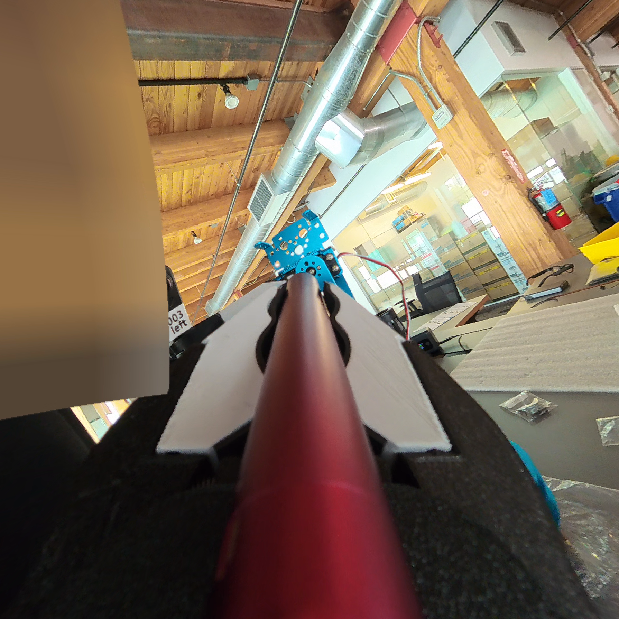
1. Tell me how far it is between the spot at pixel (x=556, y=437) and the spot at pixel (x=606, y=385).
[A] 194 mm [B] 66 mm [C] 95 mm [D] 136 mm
[C]
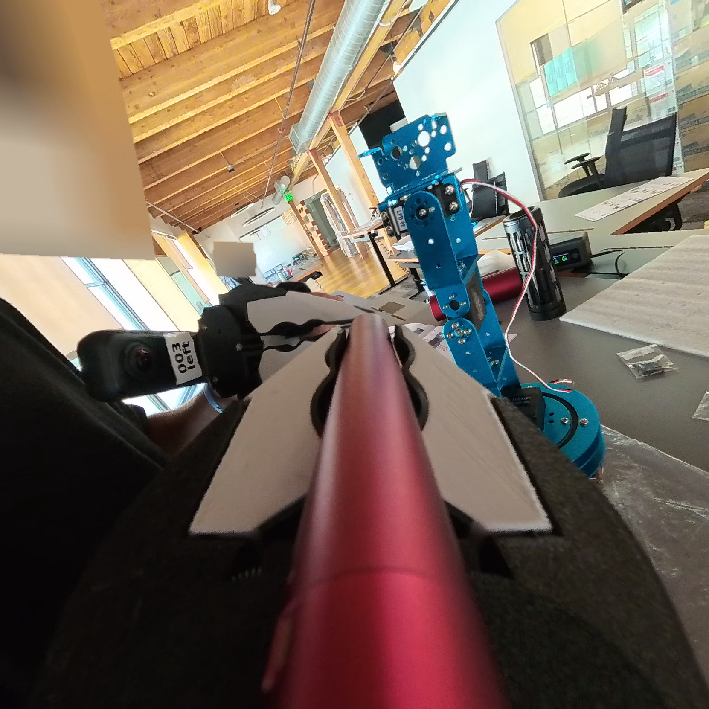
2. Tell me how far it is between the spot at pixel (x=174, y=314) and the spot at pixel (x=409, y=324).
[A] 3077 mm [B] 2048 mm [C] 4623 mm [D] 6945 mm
[C]
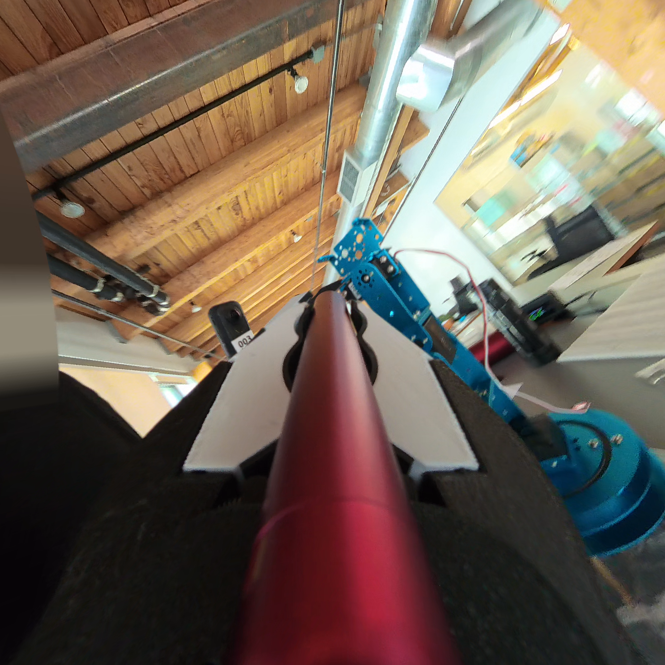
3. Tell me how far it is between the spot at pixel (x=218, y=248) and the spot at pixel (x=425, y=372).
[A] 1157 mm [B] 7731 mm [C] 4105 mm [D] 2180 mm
[C]
